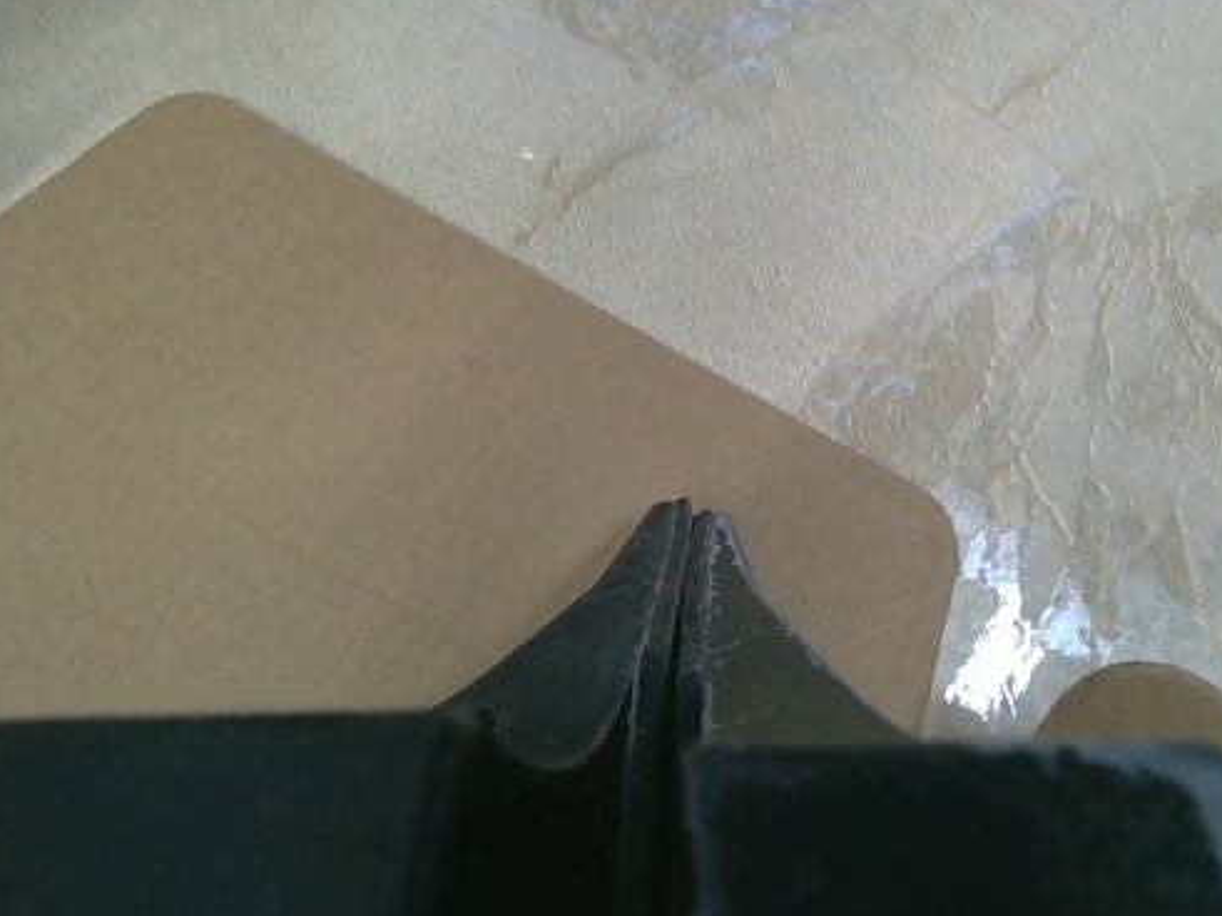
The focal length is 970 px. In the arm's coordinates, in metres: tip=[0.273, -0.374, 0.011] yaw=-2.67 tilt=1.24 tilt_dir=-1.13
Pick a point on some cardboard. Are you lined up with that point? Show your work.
Cardboard: at (287, 451)
Going straight down, the gripper lands at: (693, 541)
Gap right in the picture ~ -0.063 m
Gap up in the picture ~ 0.012 m
Picture right, in the arm's axes = (cos(yaw), sin(yaw)) = (cos(-2.67), sin(-2.67)) = (-0.891, -0.454)
Picture up, in the arm's axes = (-sin(yaw), cos(yaw)) = (0.454, -0.891)
Move = gap right * picture right + gap up * picture up = -0.063 * (-0.891, -0.454) + 0.012 * (0.454, -0.891) = (0.062, 0.018) m
New position = tip + move = (0.273, -0.374) + (0.062, 0.018) = (0.335, -0.356) m
Distance to move = sqrt(0.062**2 + 0.018**2) = 0.065 m
Lined up (within 0.02 m)? 0.065 >= 0.02, so no
